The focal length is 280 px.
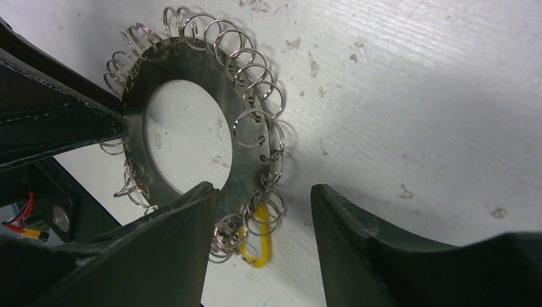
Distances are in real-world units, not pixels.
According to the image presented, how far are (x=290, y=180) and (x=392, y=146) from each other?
6.0 cm

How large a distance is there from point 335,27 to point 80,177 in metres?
0.284

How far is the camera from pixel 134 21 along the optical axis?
0.197 m

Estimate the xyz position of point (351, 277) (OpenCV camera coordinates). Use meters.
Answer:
(0.024, 0.036, 0.080)

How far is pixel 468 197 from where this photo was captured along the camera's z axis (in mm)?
124

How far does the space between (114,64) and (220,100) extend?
10.6cm

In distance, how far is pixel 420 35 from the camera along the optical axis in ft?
0.391

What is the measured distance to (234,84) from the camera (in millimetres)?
168

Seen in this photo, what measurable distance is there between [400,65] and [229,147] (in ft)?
0.358

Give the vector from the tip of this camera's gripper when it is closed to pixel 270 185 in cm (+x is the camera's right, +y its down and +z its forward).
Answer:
(0.4, 0.2, 2.2)

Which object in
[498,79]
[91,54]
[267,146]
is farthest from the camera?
[91,54]

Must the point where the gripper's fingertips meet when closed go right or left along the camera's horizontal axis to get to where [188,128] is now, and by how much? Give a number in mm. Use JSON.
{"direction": "left", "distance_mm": 54}

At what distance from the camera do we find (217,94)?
176mm

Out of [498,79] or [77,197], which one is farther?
[77,197]

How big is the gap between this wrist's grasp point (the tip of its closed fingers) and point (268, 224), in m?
0.039

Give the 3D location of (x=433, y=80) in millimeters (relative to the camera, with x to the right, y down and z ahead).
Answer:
(72, -32, 121)

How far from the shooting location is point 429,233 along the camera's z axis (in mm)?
135

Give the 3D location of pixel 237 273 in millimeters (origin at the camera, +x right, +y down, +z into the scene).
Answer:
(-23, 89, 205)

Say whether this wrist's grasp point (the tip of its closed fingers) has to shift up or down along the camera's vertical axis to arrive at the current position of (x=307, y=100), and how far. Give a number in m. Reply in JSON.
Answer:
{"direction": "up", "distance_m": 0.046}

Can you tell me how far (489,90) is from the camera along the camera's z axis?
112 mm

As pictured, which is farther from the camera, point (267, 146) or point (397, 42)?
point (267, 146)

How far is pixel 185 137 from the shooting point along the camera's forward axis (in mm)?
199

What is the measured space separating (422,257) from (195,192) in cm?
9.7

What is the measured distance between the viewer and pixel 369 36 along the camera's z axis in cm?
12.8

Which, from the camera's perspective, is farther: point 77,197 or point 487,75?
point 77,197

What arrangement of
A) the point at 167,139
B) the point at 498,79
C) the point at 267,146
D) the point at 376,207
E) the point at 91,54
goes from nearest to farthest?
the point at 498,79
the point at 376,207
the point at 267,146
the point at 167,139
the point at 91,54

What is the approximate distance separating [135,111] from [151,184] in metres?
0.059
